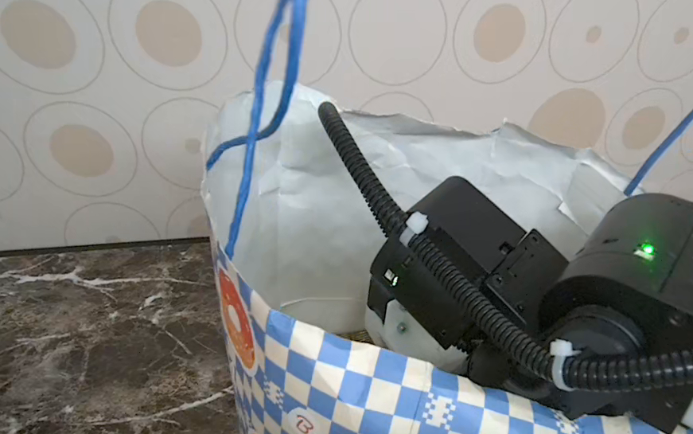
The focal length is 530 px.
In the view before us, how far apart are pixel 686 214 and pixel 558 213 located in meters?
0.164

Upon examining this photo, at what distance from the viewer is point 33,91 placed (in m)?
0.583

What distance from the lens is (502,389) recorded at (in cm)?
20.4

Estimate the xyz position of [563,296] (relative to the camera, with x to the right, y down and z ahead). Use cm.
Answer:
(8.4, 2.9, 19.5)

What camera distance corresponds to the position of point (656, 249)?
0.186 metres

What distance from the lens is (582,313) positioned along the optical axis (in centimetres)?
18.5

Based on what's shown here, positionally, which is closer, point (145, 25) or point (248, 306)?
point (248, 306)

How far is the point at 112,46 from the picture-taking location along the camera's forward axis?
568mm

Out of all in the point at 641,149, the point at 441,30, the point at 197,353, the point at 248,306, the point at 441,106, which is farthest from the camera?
the point at 641,149

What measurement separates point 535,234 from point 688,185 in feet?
2.085

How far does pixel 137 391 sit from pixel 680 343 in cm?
46.6

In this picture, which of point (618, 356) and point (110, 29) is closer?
point (618, 356)

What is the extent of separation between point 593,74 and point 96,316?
23.85 inches

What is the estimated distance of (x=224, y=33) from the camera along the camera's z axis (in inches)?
22.44

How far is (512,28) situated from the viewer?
0.592 m

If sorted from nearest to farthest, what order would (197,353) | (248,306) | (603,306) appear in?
(603,306), (248,306), (197,353)

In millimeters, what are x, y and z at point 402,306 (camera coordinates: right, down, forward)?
(30, 43, 264)

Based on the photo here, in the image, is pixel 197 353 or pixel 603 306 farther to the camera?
pixel 197 353

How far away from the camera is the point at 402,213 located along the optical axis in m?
0.244

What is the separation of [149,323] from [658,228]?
496 mm

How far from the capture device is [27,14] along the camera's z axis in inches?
21.49

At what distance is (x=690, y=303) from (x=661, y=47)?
563 mm

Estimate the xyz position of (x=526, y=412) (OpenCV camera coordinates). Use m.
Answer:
(0.069, 0.070, 0.190)
